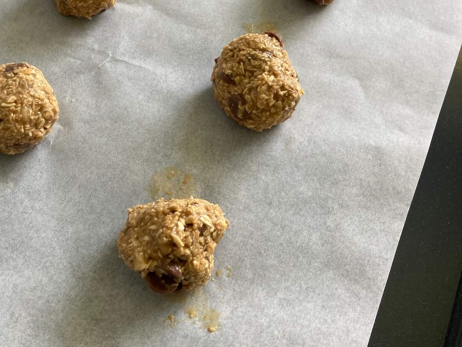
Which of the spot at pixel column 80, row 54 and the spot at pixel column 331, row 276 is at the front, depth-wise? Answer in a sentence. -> Between the spot at pixel column 80, row 54 and the spot at pixel column 331, row 276, the lens is nearest to the spot at pixel column 331, row 276.
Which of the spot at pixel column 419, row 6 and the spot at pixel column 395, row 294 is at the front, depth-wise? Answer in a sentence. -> Between the spot at pixel column 419, row 6 and the spot at pixel column 395, row 294, the lens is nearest to the spot at pixel column 395, row 294.
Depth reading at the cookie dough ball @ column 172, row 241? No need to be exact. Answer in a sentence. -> The z-distance from the camera to the cookie dough ball @ column 172, row 241 is 354 mm.
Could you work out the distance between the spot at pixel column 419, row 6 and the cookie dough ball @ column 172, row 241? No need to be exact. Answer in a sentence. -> The distance of the spot at pixel column 419, row 6 from the cookie dough ball @ column 172, row 241 is about 175 mm.
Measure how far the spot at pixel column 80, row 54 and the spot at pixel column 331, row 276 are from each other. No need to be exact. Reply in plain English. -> Straight-line distance, the spot at pixel column 80, row 54 to the spot at pixel column 331, row 276: 154 mm.
